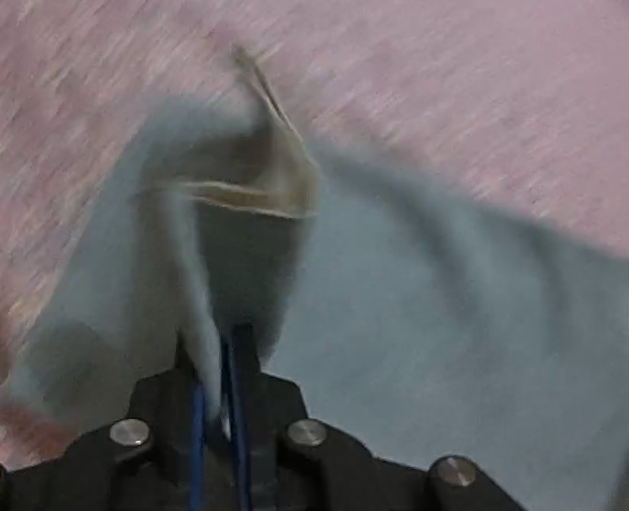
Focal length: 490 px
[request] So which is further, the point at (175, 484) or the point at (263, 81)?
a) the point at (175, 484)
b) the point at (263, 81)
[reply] b)
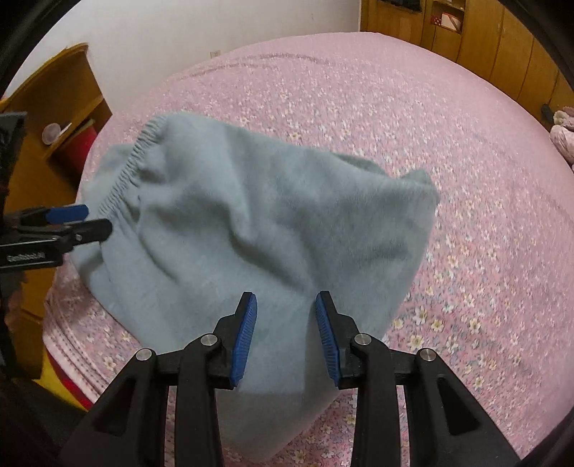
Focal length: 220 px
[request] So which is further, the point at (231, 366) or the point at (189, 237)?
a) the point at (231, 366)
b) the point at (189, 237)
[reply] b)
